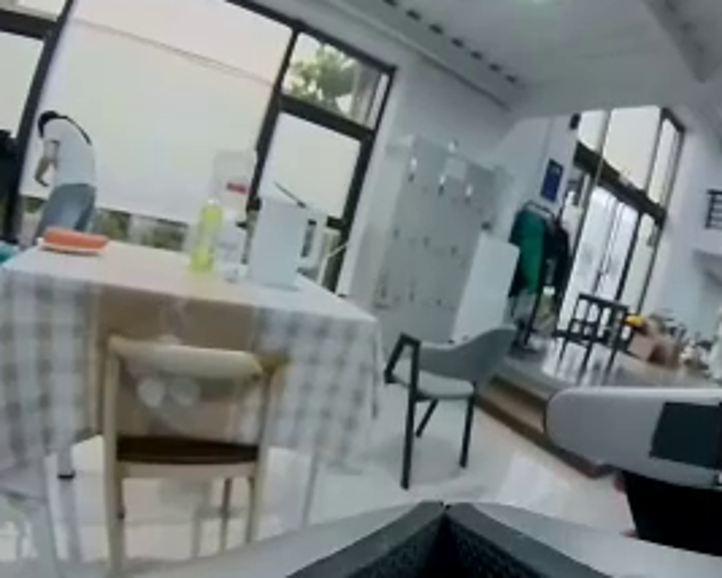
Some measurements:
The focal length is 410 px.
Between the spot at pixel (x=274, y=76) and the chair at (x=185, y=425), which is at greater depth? Of the pair the spot at pixel (x=274, y=76) and the chair at (x=185, y=425), the one farther out is the spot at pixel (x=274, y=76).
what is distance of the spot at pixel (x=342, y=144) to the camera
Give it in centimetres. From where the picture was taken, the spot at pixel (x=342, y=144) is about 353.8 cm away.
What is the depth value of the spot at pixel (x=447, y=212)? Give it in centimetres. Measured from the camera, the spot at pixel (x=447, y=212) is 320.8 cm away.
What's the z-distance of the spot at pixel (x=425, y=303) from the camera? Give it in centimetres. The spot at pixel (x=425, y=303) is at a depth of 329.0 cm.
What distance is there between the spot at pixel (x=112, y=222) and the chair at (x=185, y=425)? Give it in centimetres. The vector from the spot at pixel (x=112, y=222) to the chair at (x=185, y=425) has a length of 270.9 cm.
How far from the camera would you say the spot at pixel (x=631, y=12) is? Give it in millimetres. The distance between the lens and the spot at pixel (x=631, y=12) is 2008 mm.
